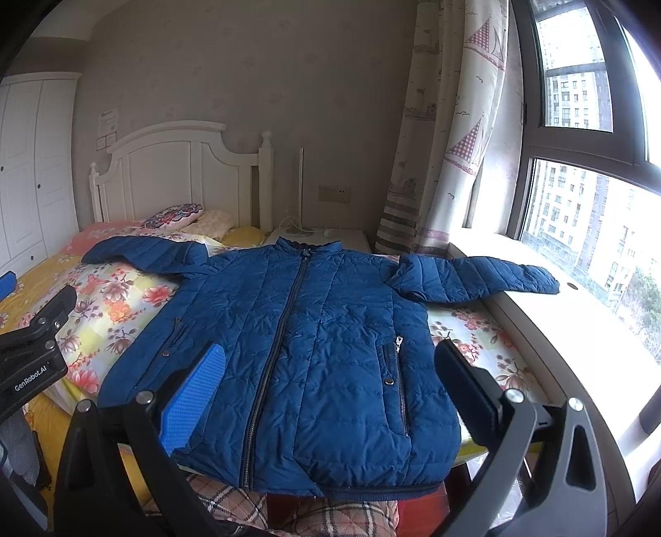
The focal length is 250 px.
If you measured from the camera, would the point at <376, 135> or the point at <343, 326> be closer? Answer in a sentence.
Out of the point at <376, 135> and the point at <343, 326>, closest to the camera is the point at <343, 326>.
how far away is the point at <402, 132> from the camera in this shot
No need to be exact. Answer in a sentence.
The camera is separated from the point at <402, 132> by 1.03 meters.
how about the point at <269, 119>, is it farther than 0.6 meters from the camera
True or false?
True.
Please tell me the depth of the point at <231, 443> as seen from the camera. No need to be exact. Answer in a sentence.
From the viewpoint of this photo, the point at <231, 443> is 0.23 meters away.
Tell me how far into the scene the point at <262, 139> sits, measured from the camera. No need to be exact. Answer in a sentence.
In this image, the depth of the point at <262, 139> is roughly 1.25 meters.
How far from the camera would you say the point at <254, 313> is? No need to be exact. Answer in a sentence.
Relative to the camera, the point at <254, 313> sits at a depth of 0.45 meters.
